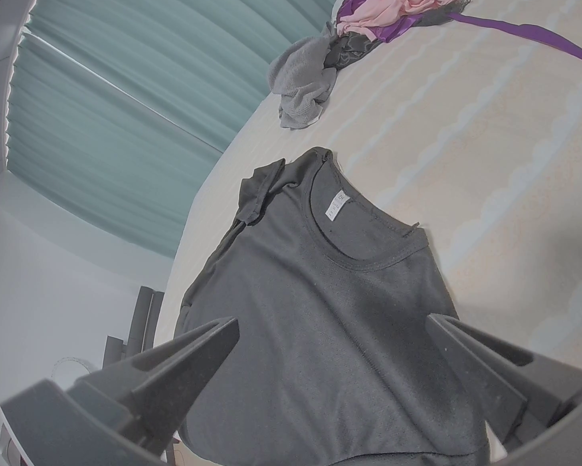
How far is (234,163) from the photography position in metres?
0.810

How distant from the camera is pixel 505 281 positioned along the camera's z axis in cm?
7.6

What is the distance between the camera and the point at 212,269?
0.439 metres

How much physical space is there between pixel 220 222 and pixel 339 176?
437 millimetres

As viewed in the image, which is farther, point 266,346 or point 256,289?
point 256,289

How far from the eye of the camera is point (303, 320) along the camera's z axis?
192mm

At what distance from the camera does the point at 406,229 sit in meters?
0.141

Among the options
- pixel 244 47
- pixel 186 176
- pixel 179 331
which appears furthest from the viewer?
pixel 186 176

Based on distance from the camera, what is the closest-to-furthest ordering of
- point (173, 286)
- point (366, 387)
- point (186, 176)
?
point (366, 387) < point (173, 286) < point (186, 176)

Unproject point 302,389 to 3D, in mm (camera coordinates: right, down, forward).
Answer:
(6, 139, 160)

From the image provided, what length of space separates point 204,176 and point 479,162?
203.0 cm

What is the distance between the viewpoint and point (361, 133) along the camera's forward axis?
23.2 cm

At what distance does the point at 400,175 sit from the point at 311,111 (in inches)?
9.90

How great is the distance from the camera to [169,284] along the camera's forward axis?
99.5cm

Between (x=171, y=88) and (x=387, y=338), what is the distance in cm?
188.1

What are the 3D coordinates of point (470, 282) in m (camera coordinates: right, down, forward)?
(0.105, 0.032, 0.094)

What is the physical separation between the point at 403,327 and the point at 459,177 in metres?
0.116

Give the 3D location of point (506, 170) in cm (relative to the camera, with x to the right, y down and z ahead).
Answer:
(14.3, -4.0, 8.9)

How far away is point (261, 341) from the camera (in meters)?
0.230

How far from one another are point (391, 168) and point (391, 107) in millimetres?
99

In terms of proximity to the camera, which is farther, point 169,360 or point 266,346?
point 266,346

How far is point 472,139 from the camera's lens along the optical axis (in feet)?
0.374
